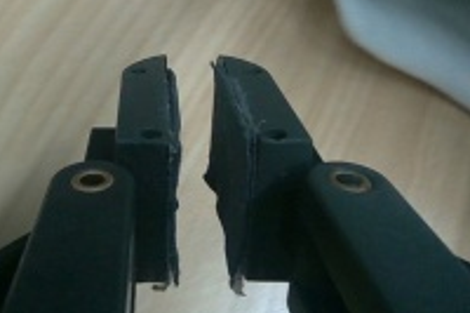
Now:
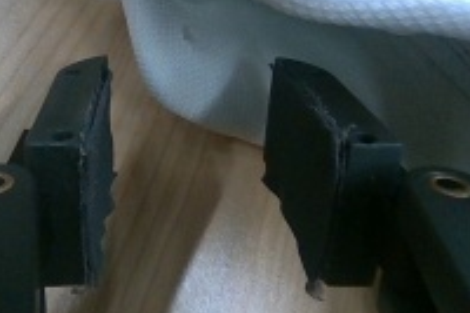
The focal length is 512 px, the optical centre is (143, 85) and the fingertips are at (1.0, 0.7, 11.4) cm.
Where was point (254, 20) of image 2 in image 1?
out of view
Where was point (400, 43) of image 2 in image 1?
out of view
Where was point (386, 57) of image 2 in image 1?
out of view
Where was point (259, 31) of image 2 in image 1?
[413, 5]
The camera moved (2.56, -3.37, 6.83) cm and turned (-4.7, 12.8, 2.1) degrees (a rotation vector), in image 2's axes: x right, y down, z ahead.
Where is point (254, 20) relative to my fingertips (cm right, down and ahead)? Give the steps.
Match in image 1: out of view, so can't triangulate
Depth ≈ 12.6 cm
Right of the camera = (x - centre x) × depth / focal length = (254 - 143) × 12.6 / 512 = 2.7 cm
Down from the camera = (y - centre y) × depth / focal length = (20 - 85) × 12.6 / 512 = -1.6 cm
From the fingertips = (right, down, depth) - fingertips = (2.7, -1.6, 12.6) - (1.0, 0.7, 11.4) = (1.7, -2.3, 1.2) cm
Between the fingers? no
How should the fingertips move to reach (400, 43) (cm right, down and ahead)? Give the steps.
Match in image 1: out of view, so can't triangulate
Depth ≈ 13.6 cm
Right of the camera = (x - centre x) × depth / focal length = (400 - 143) × 13.6 / 512 = 6.8 cm
Down from the camera = (y - centre y) × depth / focal length = (43 - 85) × 13.6 / 512 = -1.1 cm
From the fingertips = (right, down, depth) - fingertips = (6.8, -1.1, 13.6) - (1.0, 0.7, 11.4) = (5.8, -1.8, 2.2) cm
Between the fingers? no
